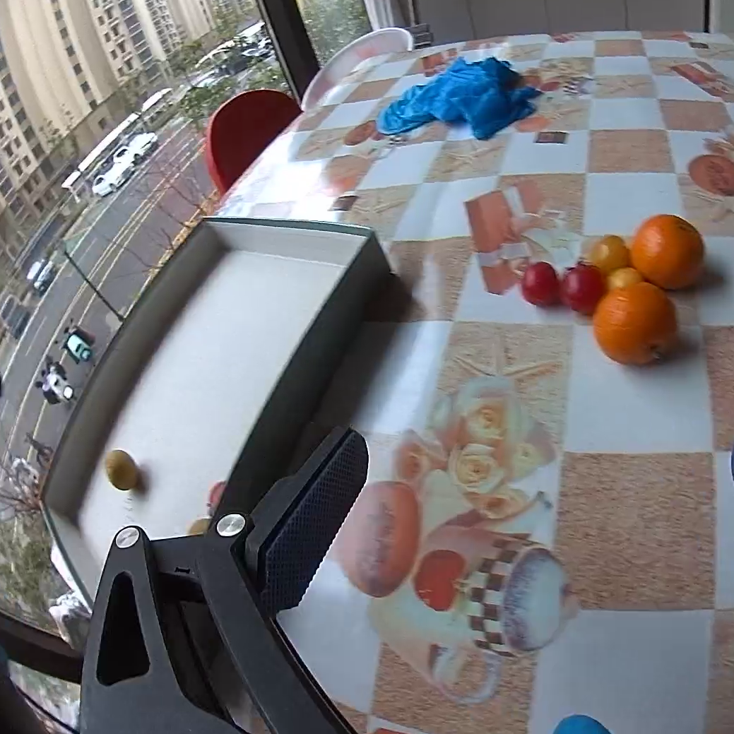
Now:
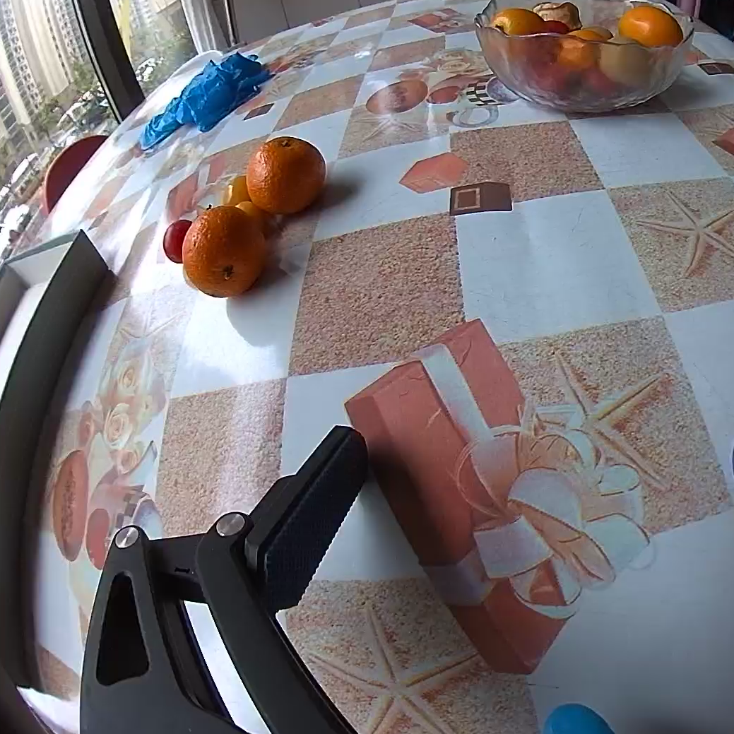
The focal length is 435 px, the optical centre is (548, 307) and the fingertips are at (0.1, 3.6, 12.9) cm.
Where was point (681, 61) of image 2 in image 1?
out of view
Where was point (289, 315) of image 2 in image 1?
[702, 395]
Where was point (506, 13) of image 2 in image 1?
out of view
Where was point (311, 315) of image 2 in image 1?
[724, 399]
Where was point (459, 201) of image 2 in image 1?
out of view
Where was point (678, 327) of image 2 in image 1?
out of view
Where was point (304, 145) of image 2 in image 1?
[695, 231]
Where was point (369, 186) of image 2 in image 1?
out of view
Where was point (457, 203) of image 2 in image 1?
out of view
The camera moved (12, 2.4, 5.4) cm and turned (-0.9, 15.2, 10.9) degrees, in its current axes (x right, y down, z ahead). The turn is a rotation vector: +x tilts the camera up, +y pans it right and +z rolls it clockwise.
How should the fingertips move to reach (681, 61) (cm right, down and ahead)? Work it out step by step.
In image 1: out of view, so can't triangulate
Depth: about 19.9 cm
Right of the camera: about 7.1 cm
Down from the camera: about -13.2 cm
From the fingertips = (right, down, depth) - fingertips = (7.1, -13.2, 19.9) - (0.1, 3.6, 12.9) = (7.0, -16.8, 7.0) cm
Between the fingers? no
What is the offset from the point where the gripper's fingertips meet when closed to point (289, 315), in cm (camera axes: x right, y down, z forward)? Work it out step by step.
In image 1: (702, 395)
Lens distortion: too large to triangulate
Depth: about 14.1 cm
Right of the camera: about -9.6 cm
Down from the camera: about 0.3 cm
From the fingertips = (right, down, depth) - fingertips = (-9.6, 0.3, 14.1) - (0.1, 3.6, 12.9) = (-9.7, -3.3, 1.2) cm
Between the fingers? no
